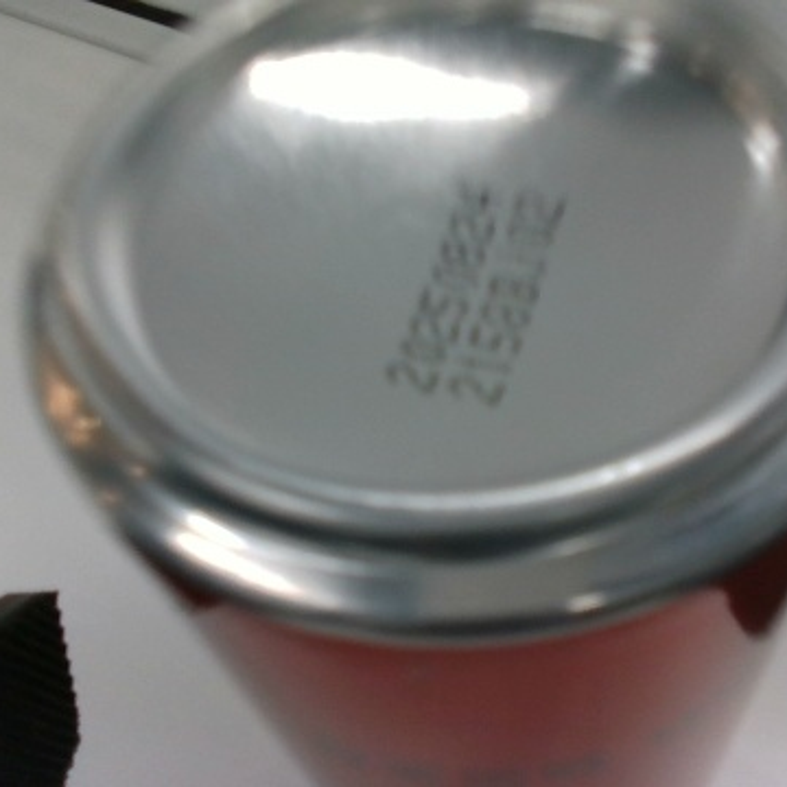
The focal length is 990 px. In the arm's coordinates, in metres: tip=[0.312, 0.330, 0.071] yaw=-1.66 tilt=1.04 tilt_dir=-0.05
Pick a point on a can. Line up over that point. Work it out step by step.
Can: at (471, 272)
Where the gripper would land: below the image
Error right in the image: about -0.003 m
Error up in the image: about 0.139 m
Image right, in the arm's axes = (cos(yaw), sin(yaw)) = (cos(-1.66), sin(-1.66)) = (-0.089, -0.996)
Image up, in the arm's axes = (-sin(yaw), cos(yaw)) = (0.996, -0.089)
Move = error right * image right + error up * image up = -0.003 * (-0.089, -0.996) + 0.139 * (0.996, -0.089) = (0.139, -0.009) m
Target = tip + move = (0.312, 0.330) + (0.139, -0.009) = (0.451, 0.321) m
Distance to move = sqrt(0.139^2 + (-0.009)^2) = 0.139 m
Lined up before the move (within 0.02 m)? 0.139 >= 0.02, so no
